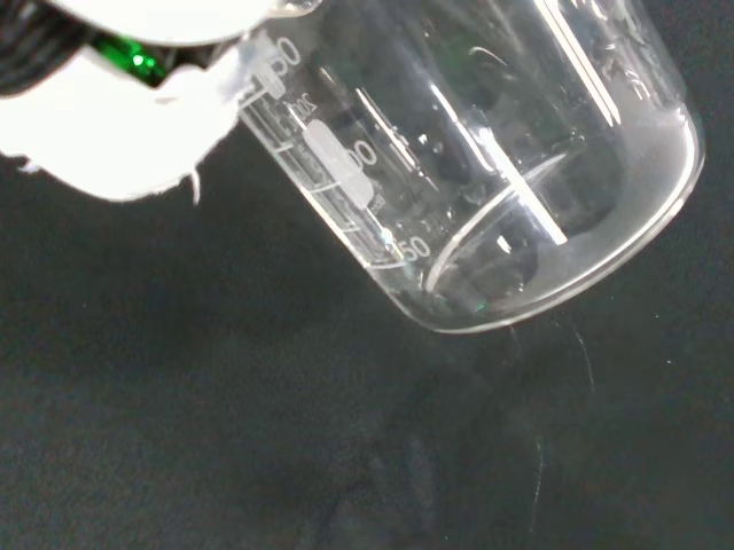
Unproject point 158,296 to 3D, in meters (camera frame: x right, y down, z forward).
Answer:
(-0.077, 0.007, 0.255)

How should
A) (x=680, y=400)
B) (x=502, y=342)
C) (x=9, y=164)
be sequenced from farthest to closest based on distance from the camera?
(x=680, y=400) → (x=502, y=342) → (x=9, y=164)

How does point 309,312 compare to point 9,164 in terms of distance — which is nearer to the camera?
point 9,164

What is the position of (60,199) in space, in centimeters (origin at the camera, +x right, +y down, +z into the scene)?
(-10.7, -2.6, 24.4)

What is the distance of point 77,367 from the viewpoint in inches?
9.70

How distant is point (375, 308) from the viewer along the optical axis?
282 mm

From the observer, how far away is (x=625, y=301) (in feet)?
1.05

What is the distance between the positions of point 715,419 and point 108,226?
28.6 centimetres

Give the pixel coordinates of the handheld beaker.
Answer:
(482, 171)

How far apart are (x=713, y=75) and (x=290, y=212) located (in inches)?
8.48

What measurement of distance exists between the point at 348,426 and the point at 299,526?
0.137ft

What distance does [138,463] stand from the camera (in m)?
0.25

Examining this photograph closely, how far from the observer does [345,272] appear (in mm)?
278

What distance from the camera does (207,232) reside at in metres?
0.26

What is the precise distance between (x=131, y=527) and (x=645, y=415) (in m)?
0.23

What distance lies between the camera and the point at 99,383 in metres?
0.25

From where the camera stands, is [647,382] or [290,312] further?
[647,382]

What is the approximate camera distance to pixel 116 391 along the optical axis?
0.25 m
